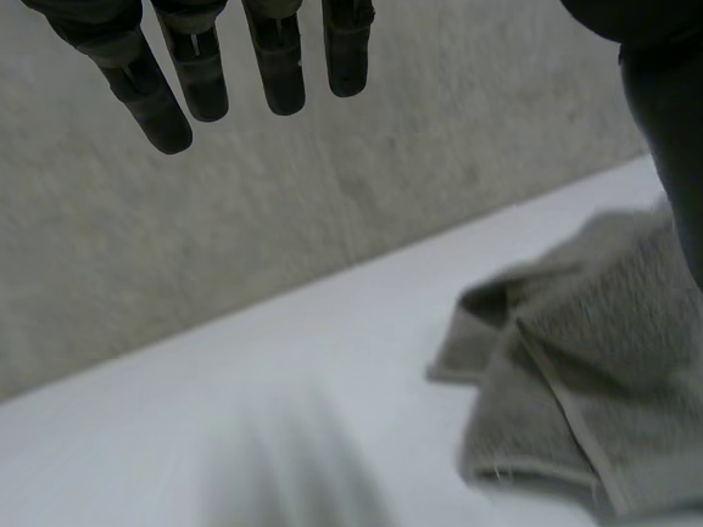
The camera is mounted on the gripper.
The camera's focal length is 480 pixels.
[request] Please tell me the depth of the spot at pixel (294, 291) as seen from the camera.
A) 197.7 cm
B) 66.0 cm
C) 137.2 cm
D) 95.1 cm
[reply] B
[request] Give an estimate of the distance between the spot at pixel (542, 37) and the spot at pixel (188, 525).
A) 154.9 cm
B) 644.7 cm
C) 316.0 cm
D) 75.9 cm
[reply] D
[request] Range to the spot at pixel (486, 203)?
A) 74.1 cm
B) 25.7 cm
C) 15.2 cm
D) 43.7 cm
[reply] A
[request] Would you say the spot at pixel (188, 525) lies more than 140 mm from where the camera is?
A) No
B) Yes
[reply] B
